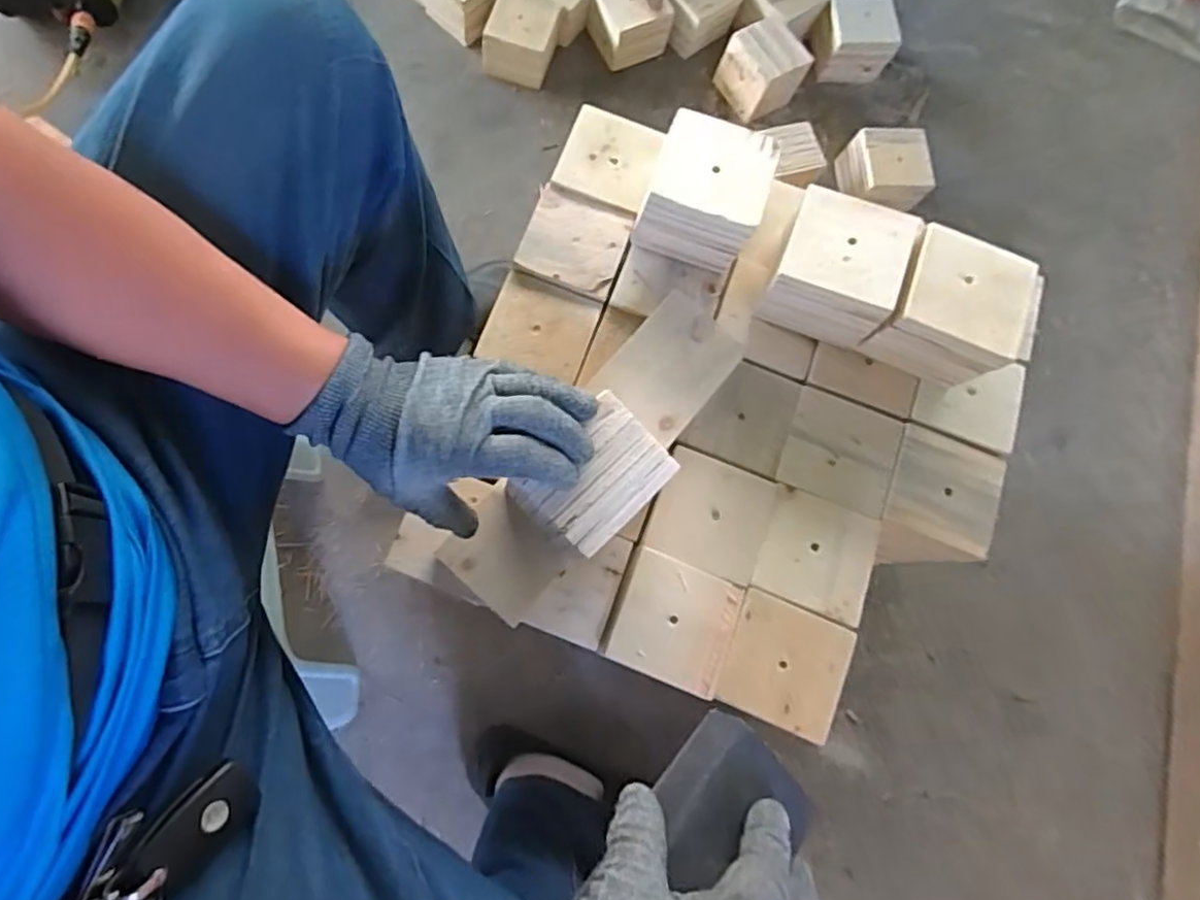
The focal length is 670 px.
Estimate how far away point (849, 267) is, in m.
0.527
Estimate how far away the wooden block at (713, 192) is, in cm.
57.5
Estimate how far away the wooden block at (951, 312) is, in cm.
55.5
